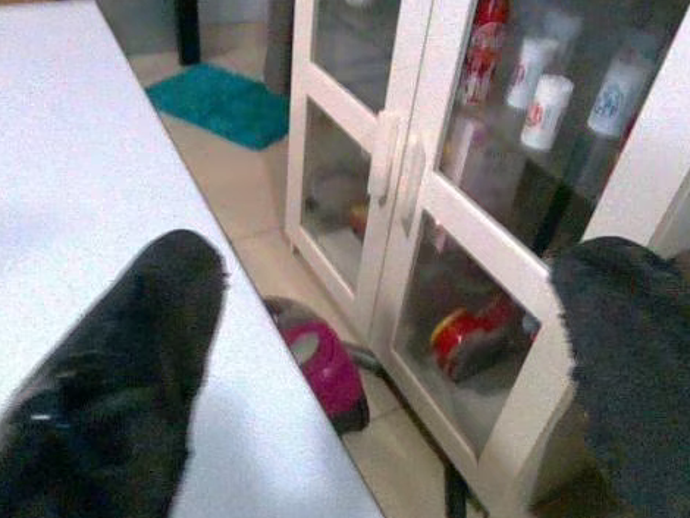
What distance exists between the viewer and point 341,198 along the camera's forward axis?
1.111m

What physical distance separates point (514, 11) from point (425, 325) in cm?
48.8

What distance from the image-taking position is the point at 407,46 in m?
0.775

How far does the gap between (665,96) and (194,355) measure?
516 millimetres

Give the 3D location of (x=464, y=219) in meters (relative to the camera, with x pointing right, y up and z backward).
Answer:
(0.158, 0.053, -0.784)

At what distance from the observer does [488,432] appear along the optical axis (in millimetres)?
893

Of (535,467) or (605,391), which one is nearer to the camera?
(605,391)

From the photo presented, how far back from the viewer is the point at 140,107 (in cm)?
44.9

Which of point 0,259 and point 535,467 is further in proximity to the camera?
point 535,467

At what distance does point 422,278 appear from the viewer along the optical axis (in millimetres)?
918

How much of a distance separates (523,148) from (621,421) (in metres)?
0.676

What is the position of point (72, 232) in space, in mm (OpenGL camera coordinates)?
(-157, 16, -345)

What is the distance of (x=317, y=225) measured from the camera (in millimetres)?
1186

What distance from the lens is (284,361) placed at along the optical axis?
287 mm

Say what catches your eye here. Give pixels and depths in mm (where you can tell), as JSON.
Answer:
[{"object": "red bottle", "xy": [489, 5], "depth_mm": 667}, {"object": "white glass-door cabinet", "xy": [469, 90]}]

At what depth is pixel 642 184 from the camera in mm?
539

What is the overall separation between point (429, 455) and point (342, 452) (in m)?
0.764

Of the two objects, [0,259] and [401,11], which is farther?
[401,11]
